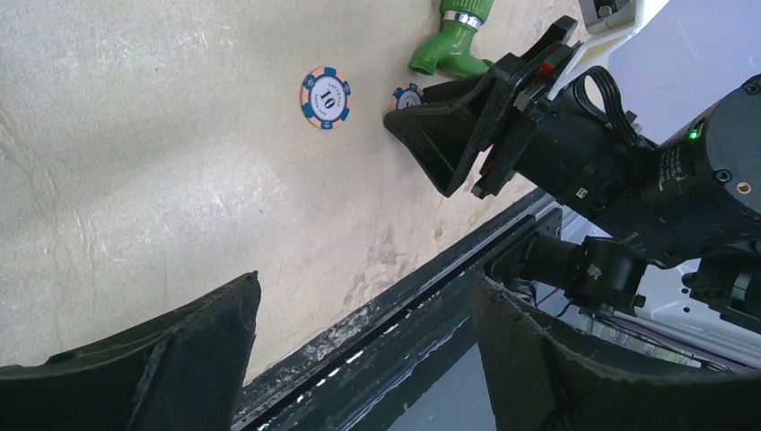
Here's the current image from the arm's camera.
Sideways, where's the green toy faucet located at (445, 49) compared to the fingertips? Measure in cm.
5.5 cm to the right
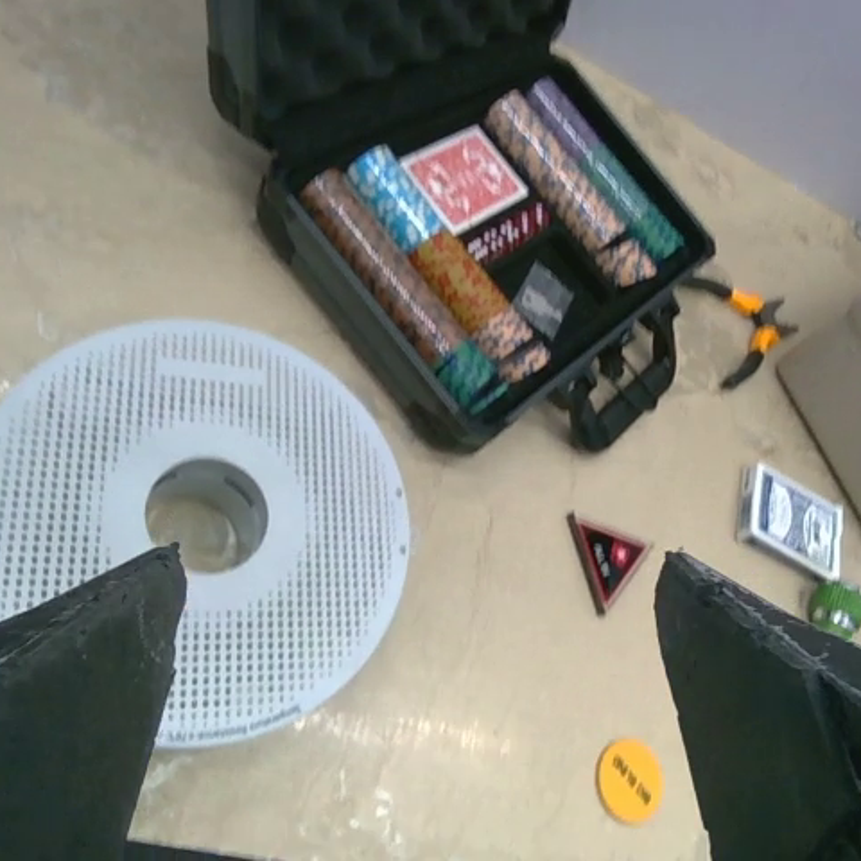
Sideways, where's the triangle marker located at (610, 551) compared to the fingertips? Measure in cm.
11.0 cm to the right
